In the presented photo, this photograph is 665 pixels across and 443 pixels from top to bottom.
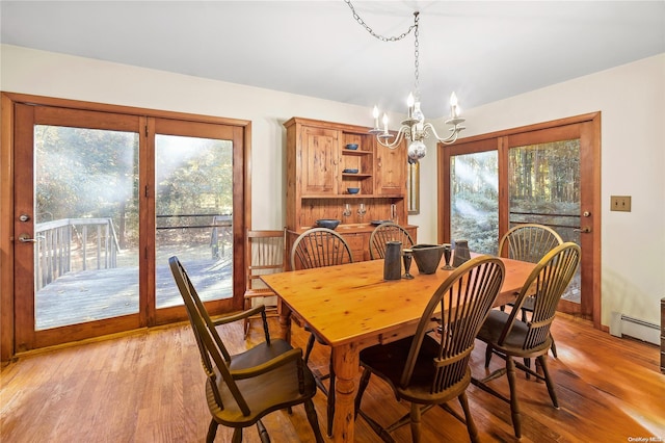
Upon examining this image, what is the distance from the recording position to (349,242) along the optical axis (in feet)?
11.5

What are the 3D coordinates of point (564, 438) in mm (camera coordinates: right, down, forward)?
(1214, 1132, 1599)

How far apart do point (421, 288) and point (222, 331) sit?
2.11m

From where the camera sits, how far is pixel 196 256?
10.6ft

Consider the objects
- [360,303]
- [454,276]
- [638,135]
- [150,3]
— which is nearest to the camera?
[454,276]

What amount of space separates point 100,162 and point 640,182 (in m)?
4.83

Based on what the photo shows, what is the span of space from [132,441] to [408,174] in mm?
4054

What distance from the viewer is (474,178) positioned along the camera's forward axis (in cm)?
414

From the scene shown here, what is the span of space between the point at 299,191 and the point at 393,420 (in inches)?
89.3

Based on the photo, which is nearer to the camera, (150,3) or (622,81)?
(150,3)

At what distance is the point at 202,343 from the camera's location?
1183 millimetres

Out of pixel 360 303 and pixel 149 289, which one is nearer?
pixel 360 303

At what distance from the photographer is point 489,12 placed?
2.01 meters

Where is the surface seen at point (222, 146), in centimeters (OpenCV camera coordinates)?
(-118, -81, 330)

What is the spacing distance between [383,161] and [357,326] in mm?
2979

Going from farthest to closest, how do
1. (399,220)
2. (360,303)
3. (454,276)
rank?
(399,220) > (360,303) > (454,276)

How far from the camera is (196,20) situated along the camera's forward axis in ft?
6.97

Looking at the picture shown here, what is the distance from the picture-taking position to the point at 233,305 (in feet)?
11.1

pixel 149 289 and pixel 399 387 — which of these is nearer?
pixel 399 387

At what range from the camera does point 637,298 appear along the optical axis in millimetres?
2730

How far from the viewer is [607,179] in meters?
2.91

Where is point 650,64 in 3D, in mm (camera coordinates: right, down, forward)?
(2713, -1332, 2605)

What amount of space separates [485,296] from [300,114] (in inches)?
118
